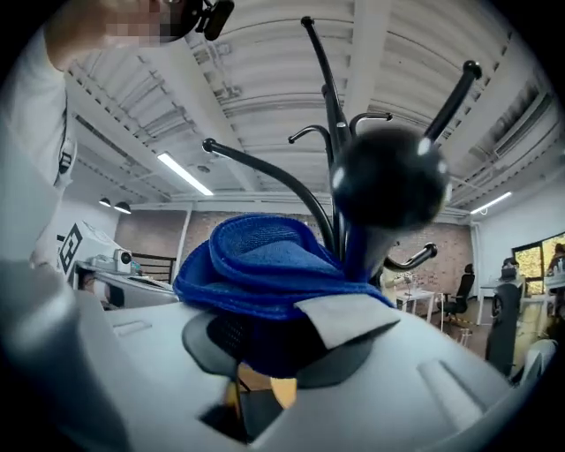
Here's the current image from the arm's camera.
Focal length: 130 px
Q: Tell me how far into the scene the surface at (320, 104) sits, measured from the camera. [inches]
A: About 45.1 inches
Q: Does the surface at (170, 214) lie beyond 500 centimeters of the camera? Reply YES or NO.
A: NO
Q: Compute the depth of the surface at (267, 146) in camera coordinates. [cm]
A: About 186.0 centimeters
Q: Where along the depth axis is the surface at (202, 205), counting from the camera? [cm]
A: About 325.2 centimeters
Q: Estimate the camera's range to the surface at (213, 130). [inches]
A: About 47.4 inches
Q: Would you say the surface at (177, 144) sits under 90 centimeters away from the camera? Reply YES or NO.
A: NO
